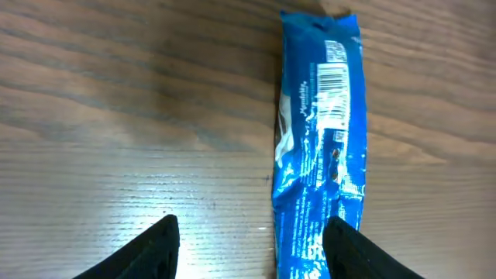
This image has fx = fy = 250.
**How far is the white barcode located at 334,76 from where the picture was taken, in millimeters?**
about 129 millimeters

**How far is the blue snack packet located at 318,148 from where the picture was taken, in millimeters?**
about 138 millimeters

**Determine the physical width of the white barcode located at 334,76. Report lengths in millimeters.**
about 18 millimeters

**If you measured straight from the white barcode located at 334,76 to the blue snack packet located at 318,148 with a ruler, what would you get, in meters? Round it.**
about 0.04 meters

